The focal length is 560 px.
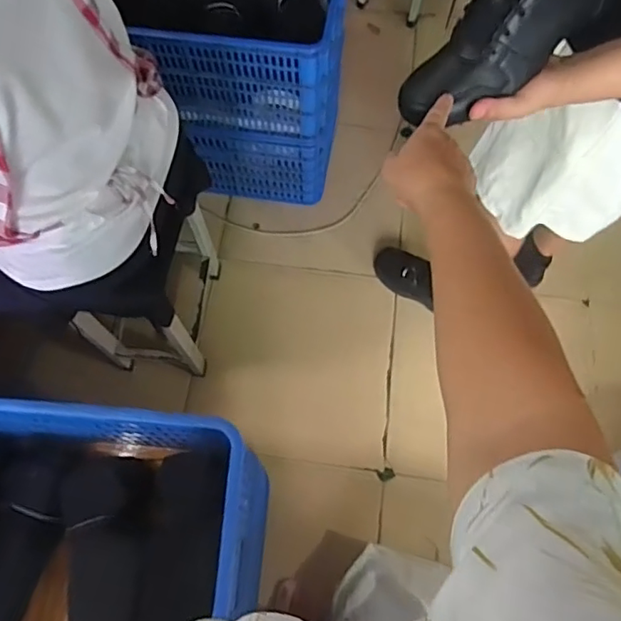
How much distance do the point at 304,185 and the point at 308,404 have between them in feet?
1.912

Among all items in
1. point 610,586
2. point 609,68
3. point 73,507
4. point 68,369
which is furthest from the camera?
point 68,369

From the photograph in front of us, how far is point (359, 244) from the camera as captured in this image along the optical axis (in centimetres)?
151.0

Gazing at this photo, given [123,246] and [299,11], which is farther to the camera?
[299,11]

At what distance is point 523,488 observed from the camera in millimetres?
283

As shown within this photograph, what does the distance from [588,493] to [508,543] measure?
49 mm

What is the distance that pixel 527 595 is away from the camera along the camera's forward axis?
0.240 m

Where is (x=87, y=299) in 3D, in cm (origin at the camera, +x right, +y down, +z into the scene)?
(-36.6, -1.9, 90.0)

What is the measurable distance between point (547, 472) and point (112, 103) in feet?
2.039

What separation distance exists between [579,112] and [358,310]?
2.773ft

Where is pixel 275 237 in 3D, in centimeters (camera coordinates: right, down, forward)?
(-9.9, -20.6, 154.7)

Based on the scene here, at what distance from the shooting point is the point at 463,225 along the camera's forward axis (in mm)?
432

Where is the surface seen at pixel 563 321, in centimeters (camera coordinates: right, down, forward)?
(65.2, 2.6, 147.7)

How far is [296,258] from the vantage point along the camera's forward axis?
153.9 centimetres

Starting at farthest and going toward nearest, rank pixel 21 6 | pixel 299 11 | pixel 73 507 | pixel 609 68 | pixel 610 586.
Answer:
pixel 299 11, pixel 73 507, pixel 609 68, pixel 21 6, pixel 610 586

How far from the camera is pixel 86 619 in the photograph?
0.837 m

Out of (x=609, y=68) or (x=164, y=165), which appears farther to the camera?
(x=164, y=165)

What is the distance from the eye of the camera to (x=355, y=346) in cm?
149.7

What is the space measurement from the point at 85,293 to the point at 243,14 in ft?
2.242

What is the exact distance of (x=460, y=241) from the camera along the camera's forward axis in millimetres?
425

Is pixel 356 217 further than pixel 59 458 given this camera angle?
Yes

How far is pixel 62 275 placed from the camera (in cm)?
75.3

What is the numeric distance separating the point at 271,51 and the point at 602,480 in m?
1.039
